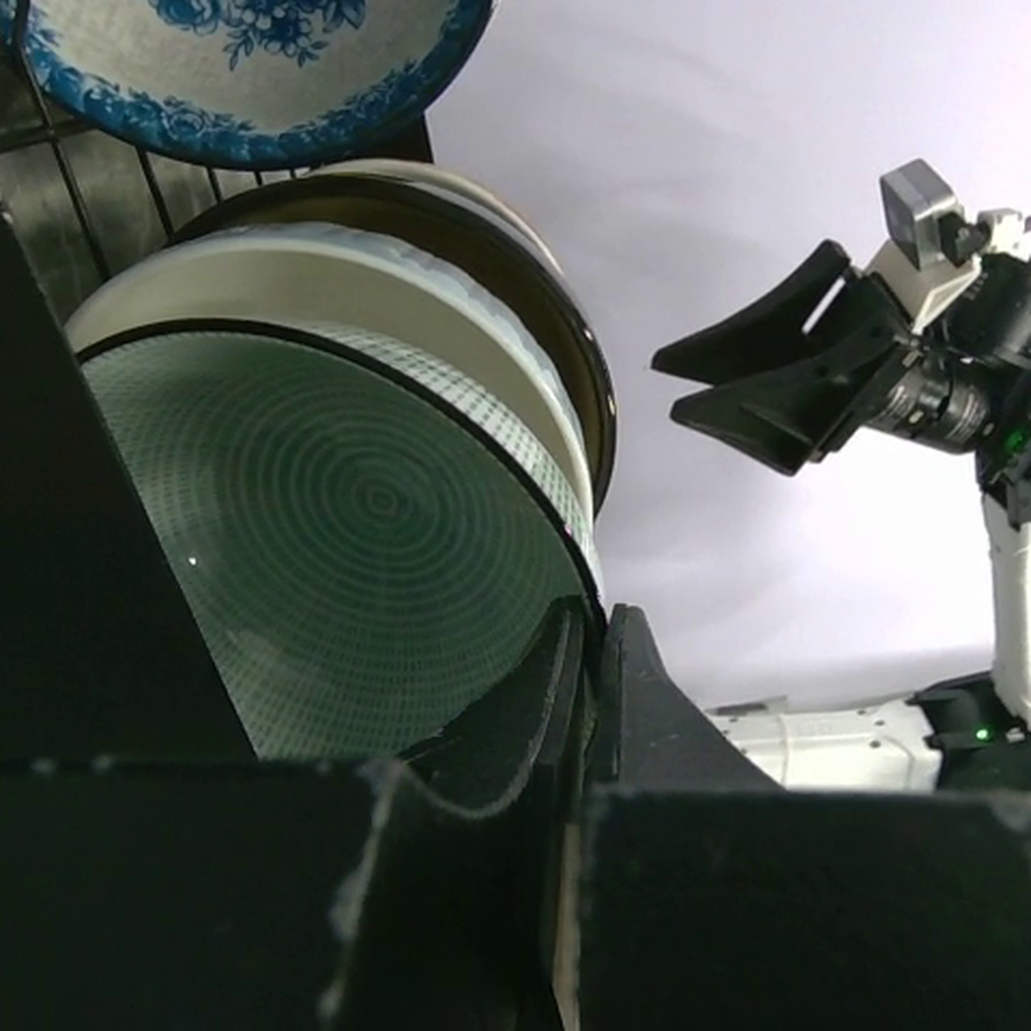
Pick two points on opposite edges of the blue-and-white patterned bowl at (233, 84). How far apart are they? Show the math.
Actual size ≈ 8.2 cm
Edges: (41, 84), (447, 84)
Size in pixels = 447 − 41 = 406 px
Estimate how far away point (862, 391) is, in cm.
43.9
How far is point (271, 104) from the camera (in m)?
0.198
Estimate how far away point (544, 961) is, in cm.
7.1
